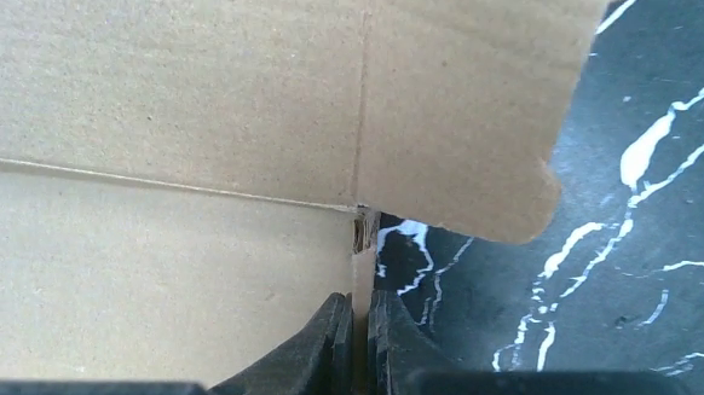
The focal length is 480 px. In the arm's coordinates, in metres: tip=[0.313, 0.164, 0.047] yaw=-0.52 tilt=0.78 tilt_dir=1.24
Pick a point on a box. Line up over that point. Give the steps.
Box: at (208, 109)
Going straight down, the gripper lands at: (380, 280)
Error right in the picture ~ -0.060 m
Error up in the picture ~ 0.063 m
Picture right, in the arm's axes = (cos(yaw), sin(yaw)) = (cos(-0.52), sin(-0.52)) = (0.868, -0.497)
Picture up, in the arm's axes = (-sin(yaw), cos(yaw)) = (0.497, 0.868)
Move = error right * picture right + error up * picture up = -0.060 * (0.868, -0.497) + 0.063 * (0.497, 0.868) = (-0.021, 0.085) m
Goal = tip + move = (0.313, 0.164) + (-0.021, 0.085) = (0.292, 0.249) m
Distance to move = sqrt((-0.021)**2 + 0.085**2) = 0.088 m
Lined up already (within 0.02 m)? 0.088 >= 0.02, so no
